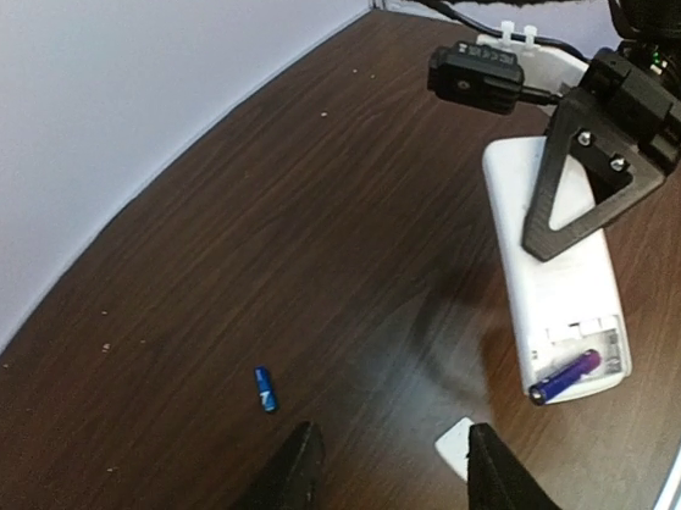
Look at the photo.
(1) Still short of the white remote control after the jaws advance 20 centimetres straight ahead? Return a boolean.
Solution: false
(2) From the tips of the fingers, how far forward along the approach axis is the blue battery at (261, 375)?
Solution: The along-axis distance from the fingertips to the blue battery at (261, 375) works out to 18.9 centimetres.
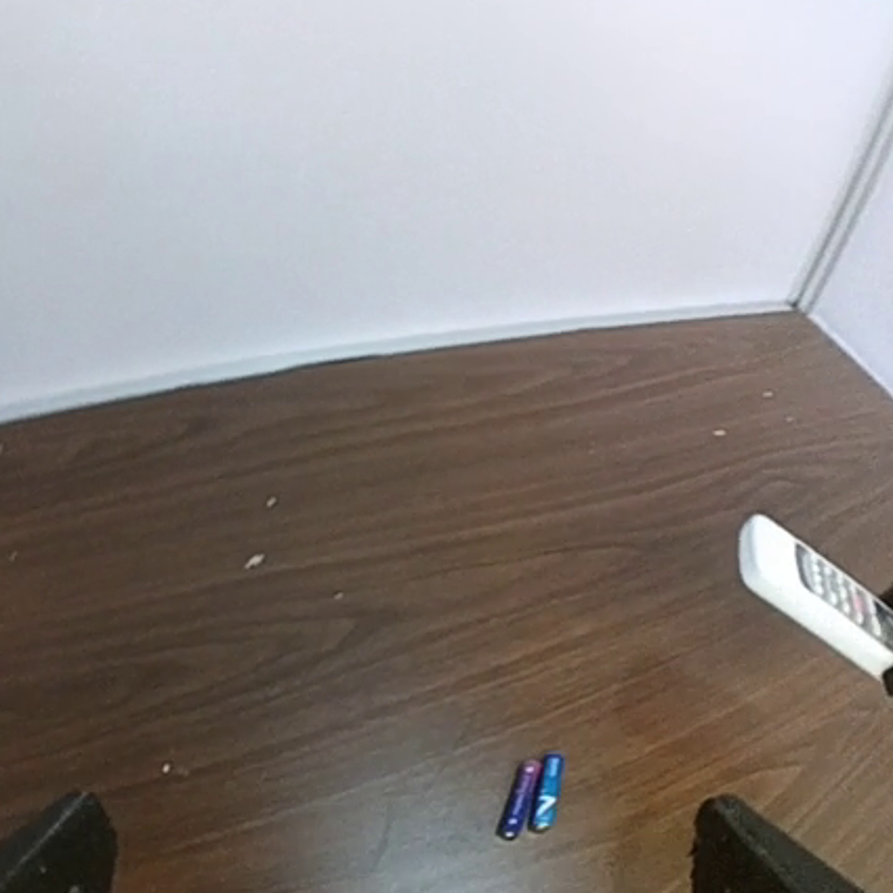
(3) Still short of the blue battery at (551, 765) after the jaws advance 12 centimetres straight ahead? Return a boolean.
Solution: true
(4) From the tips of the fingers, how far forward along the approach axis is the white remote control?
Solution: The along-axis distance from the fingertips to the white remote control works out to 19.5 centimetres.
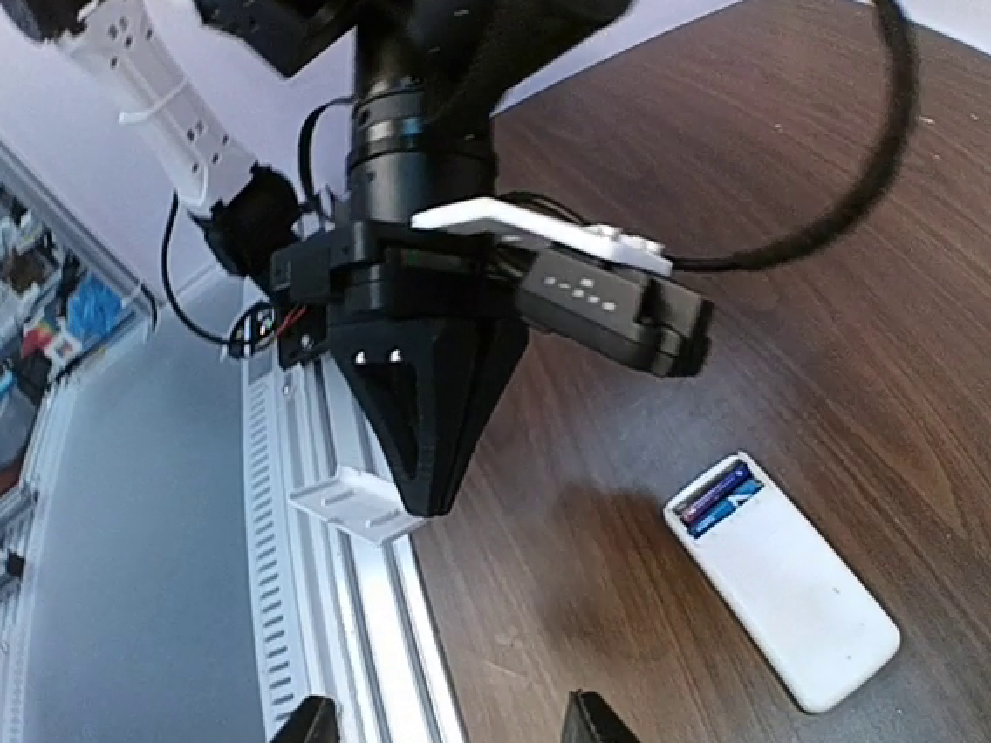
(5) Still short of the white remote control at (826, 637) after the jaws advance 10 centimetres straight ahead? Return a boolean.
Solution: false
